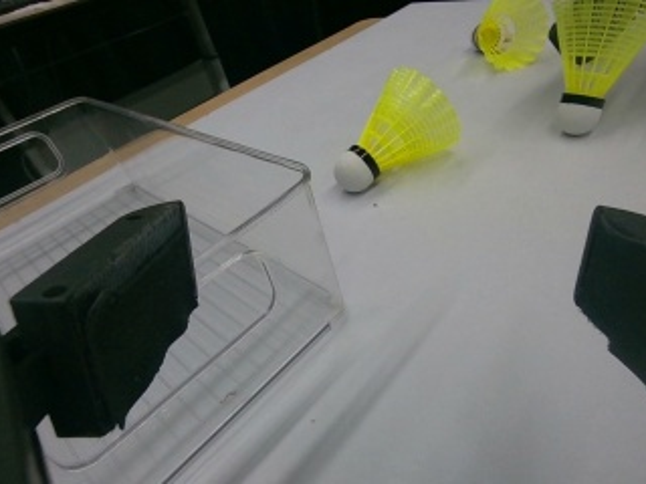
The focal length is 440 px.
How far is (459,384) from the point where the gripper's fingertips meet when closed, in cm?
8.3

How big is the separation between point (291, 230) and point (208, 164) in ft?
0.28

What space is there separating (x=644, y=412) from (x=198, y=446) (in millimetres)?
164

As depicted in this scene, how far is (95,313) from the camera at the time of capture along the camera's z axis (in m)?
0.07

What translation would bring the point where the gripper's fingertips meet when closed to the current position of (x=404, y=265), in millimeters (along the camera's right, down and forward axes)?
(25, 6, 116)

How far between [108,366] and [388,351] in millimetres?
136

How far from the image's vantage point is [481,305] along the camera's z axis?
194 millimetres

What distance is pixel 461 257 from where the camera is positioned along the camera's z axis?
222 millimetres

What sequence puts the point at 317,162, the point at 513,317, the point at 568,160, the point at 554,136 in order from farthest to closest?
the point at 317,162 → the point at 554,136 → the point at 568,160 → the point at 513,317

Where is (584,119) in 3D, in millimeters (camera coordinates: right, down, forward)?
(171, -80, 272)

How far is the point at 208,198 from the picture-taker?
0.848 ft

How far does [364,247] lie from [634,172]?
0.534 feet

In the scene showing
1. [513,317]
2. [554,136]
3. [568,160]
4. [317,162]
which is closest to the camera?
[513,317]

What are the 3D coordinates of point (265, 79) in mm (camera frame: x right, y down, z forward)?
(-74, -214, 579)

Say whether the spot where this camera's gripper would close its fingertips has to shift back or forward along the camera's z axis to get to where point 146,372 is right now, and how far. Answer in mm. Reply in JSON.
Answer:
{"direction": "back", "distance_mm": 31}

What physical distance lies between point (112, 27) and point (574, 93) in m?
1.81

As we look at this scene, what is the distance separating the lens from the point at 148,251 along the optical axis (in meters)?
0.08

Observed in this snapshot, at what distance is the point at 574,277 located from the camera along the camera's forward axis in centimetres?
19.4

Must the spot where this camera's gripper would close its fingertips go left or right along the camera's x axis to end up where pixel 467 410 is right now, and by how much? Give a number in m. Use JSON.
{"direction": "right", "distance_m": 0.035}

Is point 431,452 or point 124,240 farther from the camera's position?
point 431,452

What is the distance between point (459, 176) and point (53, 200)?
33.7 cm

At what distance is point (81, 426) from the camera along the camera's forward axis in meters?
0.07

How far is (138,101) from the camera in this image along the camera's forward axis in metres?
1.78

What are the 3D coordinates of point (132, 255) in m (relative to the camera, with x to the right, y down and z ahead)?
(-0.033, 0.002, 0.078)

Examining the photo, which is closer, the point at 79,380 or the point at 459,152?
the point at 79,380

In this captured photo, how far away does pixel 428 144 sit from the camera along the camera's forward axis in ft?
0.93

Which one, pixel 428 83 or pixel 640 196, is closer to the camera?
pixel 640 196
